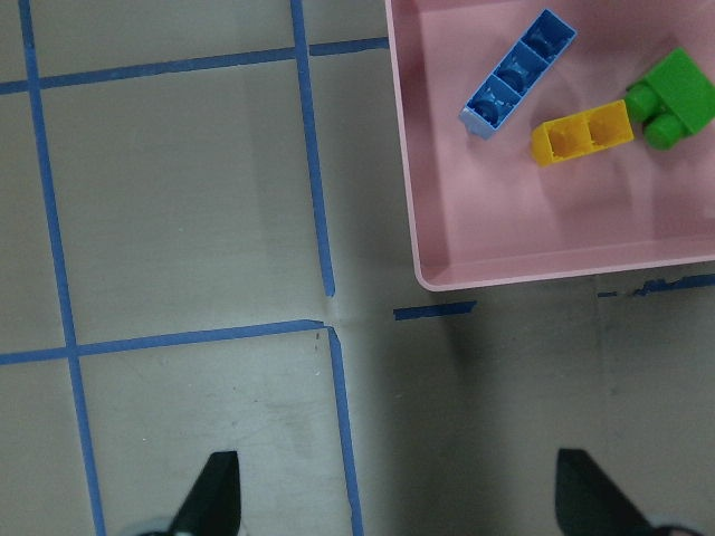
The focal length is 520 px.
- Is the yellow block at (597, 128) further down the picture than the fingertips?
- No.
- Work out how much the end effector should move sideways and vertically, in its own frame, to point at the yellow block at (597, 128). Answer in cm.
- 18 centimeters right, 14 centimeters up.
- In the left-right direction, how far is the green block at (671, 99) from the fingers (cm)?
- 24 centimeters right.
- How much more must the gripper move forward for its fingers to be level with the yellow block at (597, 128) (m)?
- Around 0.27 meters.
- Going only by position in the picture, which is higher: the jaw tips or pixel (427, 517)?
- The jaw tips.
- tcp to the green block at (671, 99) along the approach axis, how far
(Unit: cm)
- Around 28 centimeters.
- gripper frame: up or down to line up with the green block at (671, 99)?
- Up.
